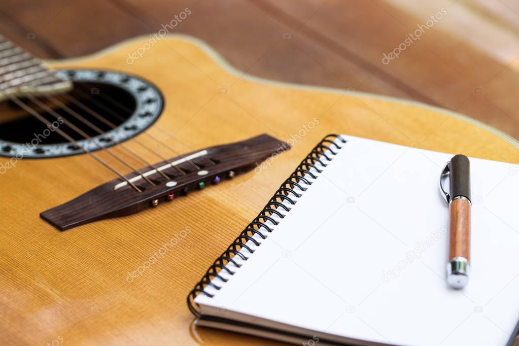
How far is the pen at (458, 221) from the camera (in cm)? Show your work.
Edges: (453, 155), (459, 289)
Actual size parallel to the image plane ~ 8.0 cm
Size in the image = sqrt((459 - 453)**2 + (289 - 155)**2) = 134 px
Focal length ~ 1330 px
Distance = focal length * actual size / size in the image = 1330 * 8.0 / 134 = 79.4 cm
